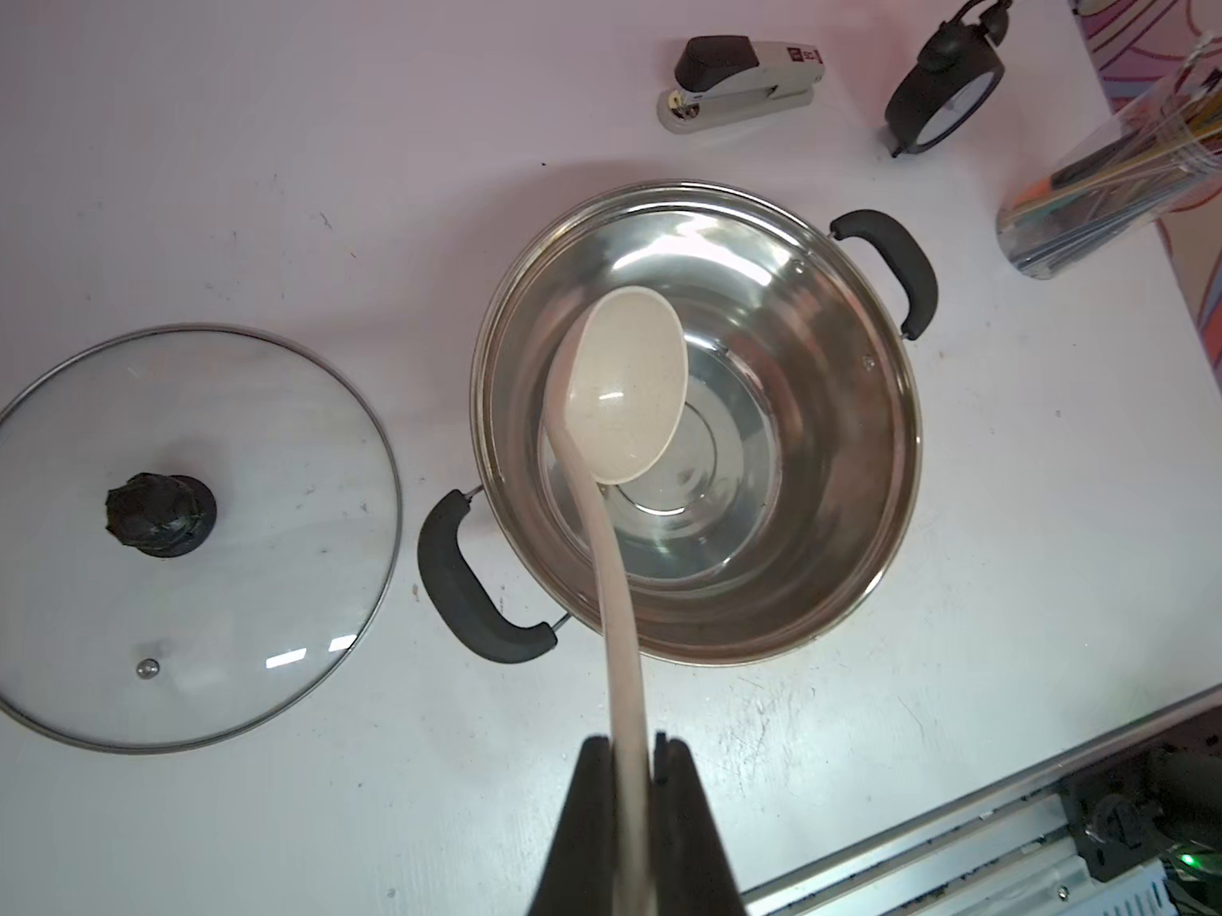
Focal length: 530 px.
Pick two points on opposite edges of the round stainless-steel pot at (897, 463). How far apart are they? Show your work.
Actual size ≈ 25.6 cm
Edge pixels: (695, 180), (695, 665)
Size in pixels = 665 − 180 = 485 px
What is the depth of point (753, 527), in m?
0.413
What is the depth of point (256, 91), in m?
0.396
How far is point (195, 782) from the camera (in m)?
0.317
